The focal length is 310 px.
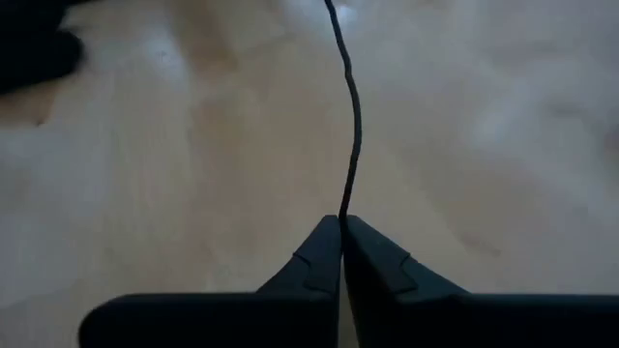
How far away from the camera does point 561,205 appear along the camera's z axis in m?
0.12

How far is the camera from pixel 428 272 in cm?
6.7

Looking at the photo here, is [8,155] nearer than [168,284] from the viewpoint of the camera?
No

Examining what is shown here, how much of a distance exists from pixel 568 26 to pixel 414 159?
0.15 meters

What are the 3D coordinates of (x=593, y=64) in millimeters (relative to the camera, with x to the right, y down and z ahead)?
(147, -59, 166)

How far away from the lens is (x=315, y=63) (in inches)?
8.00

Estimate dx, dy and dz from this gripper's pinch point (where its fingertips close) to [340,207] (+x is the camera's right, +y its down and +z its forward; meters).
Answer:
(0.000, -0.006, 0.020)

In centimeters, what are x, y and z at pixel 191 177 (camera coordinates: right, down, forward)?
(-6.0, 0.1, 15.2)

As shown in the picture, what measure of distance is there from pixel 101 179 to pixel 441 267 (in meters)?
0.16

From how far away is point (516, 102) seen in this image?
0.507 feet

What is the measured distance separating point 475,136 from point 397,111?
0.04m

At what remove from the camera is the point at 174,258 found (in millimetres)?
124

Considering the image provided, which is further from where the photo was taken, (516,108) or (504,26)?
(504,26)

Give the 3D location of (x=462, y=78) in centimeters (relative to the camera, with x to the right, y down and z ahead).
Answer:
(8.1, -5.4, 17.3)

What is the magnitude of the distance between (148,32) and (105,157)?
0.16m

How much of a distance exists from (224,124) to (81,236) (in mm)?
85

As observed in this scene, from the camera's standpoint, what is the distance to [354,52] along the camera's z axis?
20.6 centimetres

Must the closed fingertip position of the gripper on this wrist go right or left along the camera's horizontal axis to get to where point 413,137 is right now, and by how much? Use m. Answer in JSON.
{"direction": "right", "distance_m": 0.036}

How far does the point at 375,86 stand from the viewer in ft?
0.59

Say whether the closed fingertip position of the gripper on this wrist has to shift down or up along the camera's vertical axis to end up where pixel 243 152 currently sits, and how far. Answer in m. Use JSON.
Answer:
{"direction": "up", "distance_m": 0.030}

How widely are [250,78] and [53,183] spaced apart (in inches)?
4.80

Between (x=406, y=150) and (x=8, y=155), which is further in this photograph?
(x=8, y=155)

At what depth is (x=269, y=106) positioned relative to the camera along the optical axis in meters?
0.18

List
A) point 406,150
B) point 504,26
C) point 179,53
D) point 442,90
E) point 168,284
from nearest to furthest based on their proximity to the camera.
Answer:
point 168,284 < point 406,150 < point 442,90 < point 504,26 < point 179,53

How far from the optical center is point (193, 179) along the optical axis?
150 millimetres

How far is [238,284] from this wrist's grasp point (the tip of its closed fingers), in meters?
0.04

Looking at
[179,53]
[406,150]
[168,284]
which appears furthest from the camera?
[179,53]
